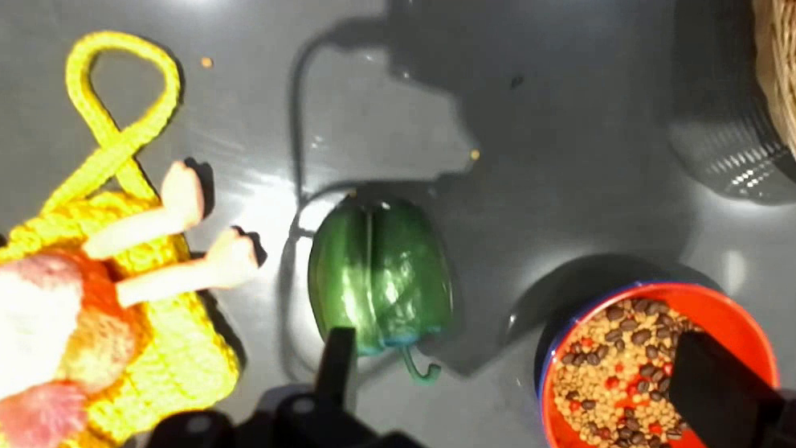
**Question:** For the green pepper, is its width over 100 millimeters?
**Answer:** No

